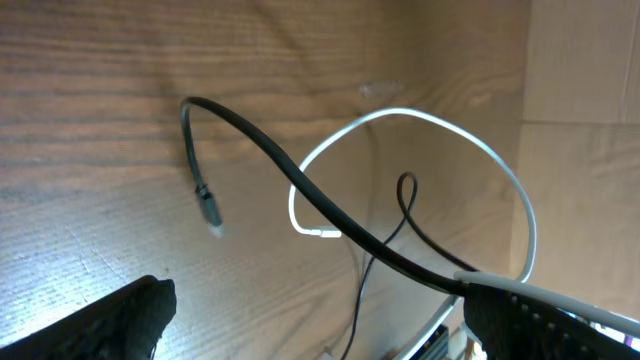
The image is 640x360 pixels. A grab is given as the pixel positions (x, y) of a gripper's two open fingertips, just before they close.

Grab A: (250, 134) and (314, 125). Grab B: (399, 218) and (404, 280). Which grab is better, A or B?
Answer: B

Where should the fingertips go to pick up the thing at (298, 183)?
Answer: [[307, 263], [423, 225]]

